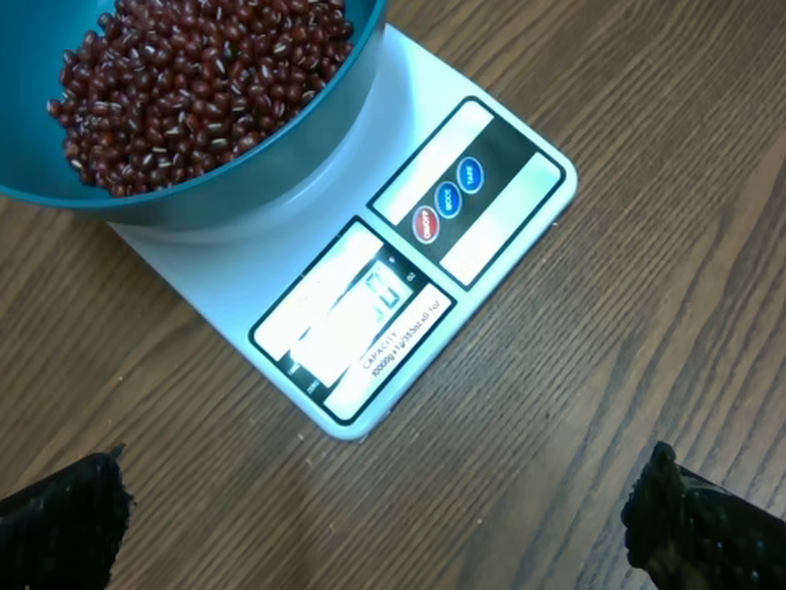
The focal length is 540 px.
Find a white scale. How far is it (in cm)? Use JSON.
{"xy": [337, 285], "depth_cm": 22.1}
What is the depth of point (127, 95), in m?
0.211
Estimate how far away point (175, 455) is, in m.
0.230
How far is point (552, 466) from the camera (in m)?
0.215
